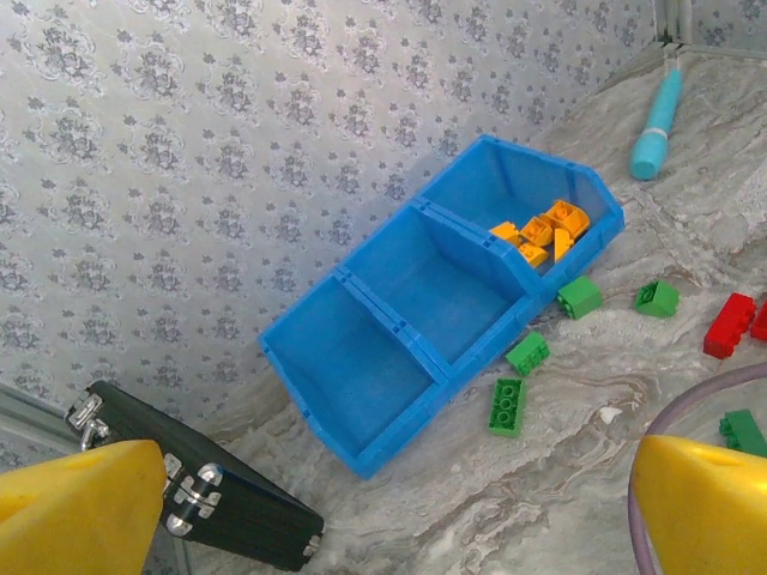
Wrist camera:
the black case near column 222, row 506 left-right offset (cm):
left: 15.8
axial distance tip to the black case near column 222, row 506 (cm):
23.1
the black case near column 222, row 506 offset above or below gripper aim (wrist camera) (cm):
down: 29.5
